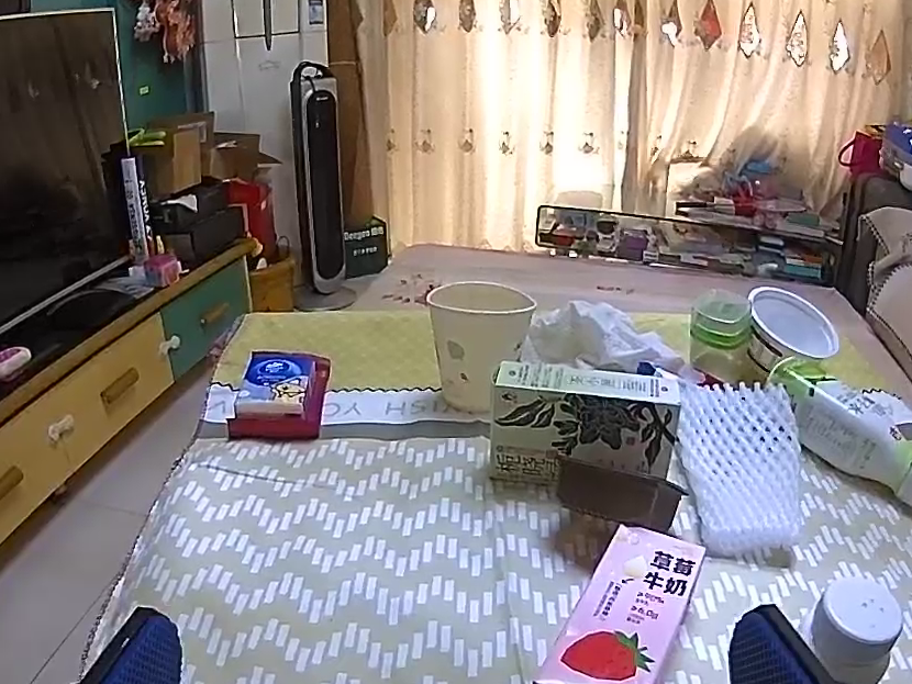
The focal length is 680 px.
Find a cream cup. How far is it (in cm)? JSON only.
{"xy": [481, 342], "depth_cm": 48.7}
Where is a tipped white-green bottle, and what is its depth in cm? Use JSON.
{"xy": [866, 429], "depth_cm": 41.8}
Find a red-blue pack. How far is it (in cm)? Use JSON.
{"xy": [280, 396], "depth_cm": 48.6}
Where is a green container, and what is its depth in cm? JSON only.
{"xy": [720, 331], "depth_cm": 52.6}
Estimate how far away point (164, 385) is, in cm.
187.5
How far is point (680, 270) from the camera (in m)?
2.482
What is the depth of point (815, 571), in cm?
36.2
